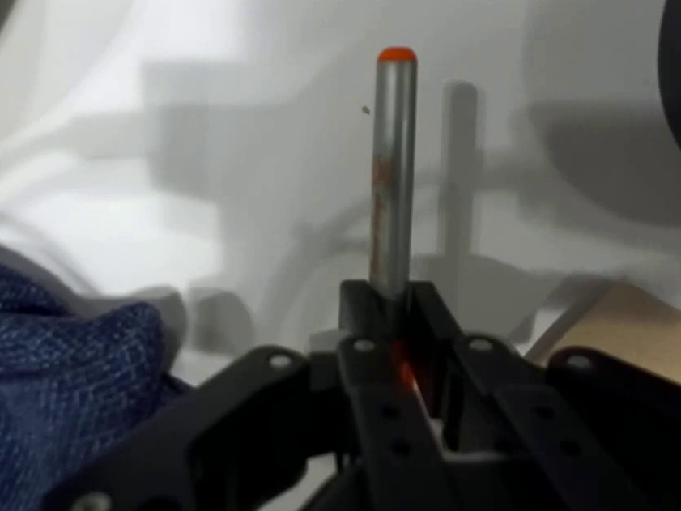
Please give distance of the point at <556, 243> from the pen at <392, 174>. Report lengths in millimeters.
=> It's about 124 mm.
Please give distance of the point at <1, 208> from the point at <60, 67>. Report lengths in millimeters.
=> It's about 58 mm.
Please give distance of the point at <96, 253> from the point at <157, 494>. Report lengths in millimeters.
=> It's about 160 mm.
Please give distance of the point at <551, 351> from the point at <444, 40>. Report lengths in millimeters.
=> It's about 132 mm.
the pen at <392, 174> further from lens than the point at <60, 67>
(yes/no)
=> No
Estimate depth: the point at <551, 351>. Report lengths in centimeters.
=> Roughly 25.5 cm.
